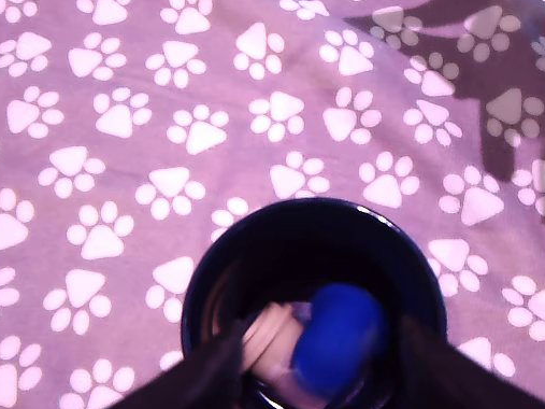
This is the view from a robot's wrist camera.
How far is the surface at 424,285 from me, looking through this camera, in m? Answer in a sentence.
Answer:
Relative to the camera, the surface at 424,285 sits at a depth of 0.157 m.
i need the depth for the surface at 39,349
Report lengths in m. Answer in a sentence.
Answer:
From the lens, the surface at 39,349 is about 0.239 m away.
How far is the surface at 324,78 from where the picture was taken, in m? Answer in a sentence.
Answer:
The distance from the camera to the surface at 324,78 is 0.279 m.
